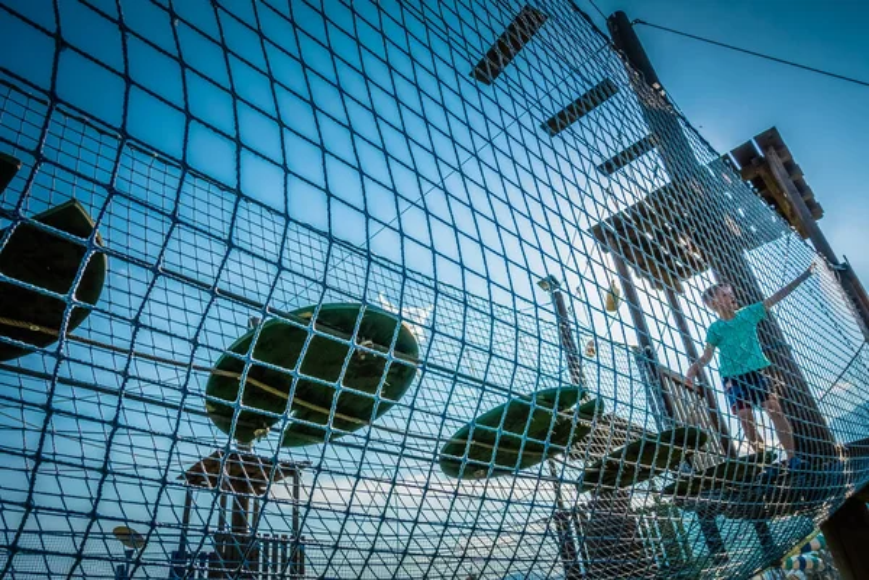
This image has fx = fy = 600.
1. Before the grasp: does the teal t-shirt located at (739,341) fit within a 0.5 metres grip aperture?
yes
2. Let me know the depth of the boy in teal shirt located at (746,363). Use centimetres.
392.3 centimetres
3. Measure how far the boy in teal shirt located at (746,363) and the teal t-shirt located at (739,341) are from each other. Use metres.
0.162 metres
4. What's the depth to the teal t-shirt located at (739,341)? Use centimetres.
389.1 centimetres
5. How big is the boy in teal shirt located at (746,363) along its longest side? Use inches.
49.6 inches
